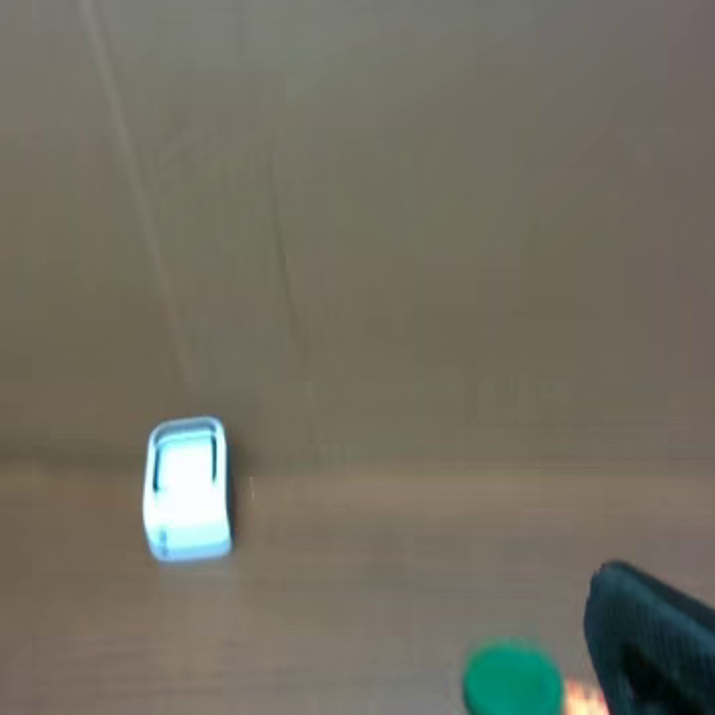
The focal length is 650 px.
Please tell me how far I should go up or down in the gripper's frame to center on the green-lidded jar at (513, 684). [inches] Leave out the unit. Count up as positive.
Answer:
-12.2
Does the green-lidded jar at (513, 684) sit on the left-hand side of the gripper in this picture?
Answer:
no
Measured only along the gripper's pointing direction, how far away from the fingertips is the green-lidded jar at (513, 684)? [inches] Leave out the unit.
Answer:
9.0
